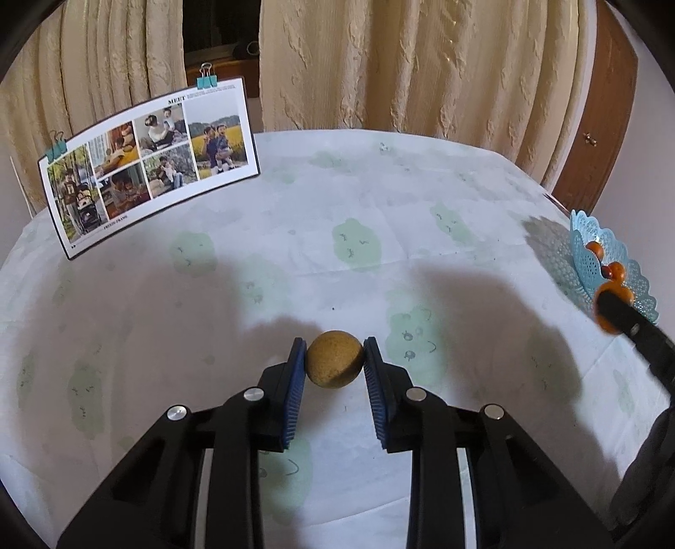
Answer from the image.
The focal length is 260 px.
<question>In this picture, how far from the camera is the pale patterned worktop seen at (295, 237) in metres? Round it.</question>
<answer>0.24 meters.</answer>
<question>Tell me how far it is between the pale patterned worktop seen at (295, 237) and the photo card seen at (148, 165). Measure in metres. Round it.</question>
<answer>0.21 meters.</answer>
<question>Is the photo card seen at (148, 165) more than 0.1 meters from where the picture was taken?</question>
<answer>Yes.</answer>
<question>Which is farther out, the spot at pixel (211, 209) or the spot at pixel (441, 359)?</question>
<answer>The spot at pixel (211, 209).</answer>
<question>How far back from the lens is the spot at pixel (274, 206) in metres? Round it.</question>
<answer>0.27 meters.</answer>
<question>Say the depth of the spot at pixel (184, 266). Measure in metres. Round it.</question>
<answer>0.21 meters.</answer>
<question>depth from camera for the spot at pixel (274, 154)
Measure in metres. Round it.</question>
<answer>0.36 meters.</answer>
